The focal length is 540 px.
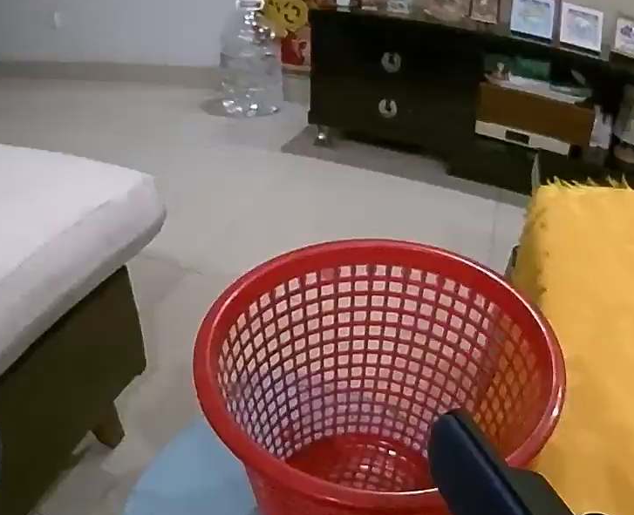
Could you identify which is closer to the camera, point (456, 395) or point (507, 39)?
point (456, 395)

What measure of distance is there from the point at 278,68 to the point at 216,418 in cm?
181.3

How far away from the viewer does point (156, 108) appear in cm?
198.4

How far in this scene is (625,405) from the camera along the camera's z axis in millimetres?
343

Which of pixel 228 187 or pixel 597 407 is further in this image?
pixel 228 187

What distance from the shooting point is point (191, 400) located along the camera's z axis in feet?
2.700

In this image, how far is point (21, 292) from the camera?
1.298 ft

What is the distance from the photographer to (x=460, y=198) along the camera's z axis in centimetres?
145.7

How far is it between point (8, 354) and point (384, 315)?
30.8 cm

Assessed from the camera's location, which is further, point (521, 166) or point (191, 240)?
point (521, 166)

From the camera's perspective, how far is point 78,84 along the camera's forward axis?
2.318 m

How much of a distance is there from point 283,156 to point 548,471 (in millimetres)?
1422

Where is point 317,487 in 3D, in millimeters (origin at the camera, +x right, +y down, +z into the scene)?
(3, 99, 218)

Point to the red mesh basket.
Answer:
(378, 387)

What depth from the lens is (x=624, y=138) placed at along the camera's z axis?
4.819 ft

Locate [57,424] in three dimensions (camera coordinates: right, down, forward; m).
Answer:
(-0.277, 0.185, 0.519)

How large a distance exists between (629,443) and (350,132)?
1.503m

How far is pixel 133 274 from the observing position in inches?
43.19
